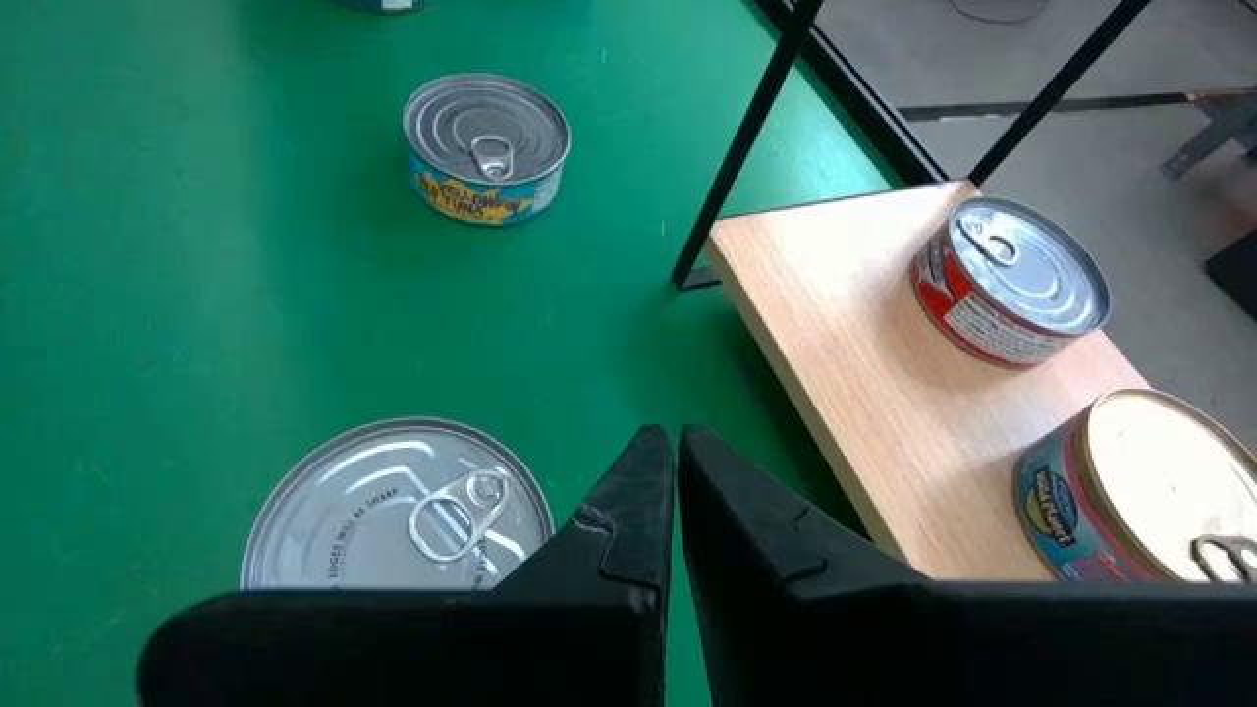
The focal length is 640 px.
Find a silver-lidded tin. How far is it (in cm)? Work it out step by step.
Location: (1010, 283)
Edge pixels: (940, 230), (1075, 338)
Size in the image = sqrt((1075 - 940)^2 + (338 - 230)^2) = 173 px
True size ≈ 7.6 cm
Depth = focal length * true size / size in the image = 640 * 7.6 / 173 = 28.1 cm
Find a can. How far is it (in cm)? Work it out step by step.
Location: (407, 509)
Edge pixels: (266, 503), (547, 505)
Size in the image = sqrt((547 - 266)^2 + (505 - 503)^2) = 281 px
True size ≈ 8.1 cm
Depth = focal length * true size / size in the image = 640 * 8.1 / 281 = 18.4 cm
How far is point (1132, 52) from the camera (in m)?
2.770
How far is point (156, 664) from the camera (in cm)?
3.5
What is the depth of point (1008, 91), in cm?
237.4
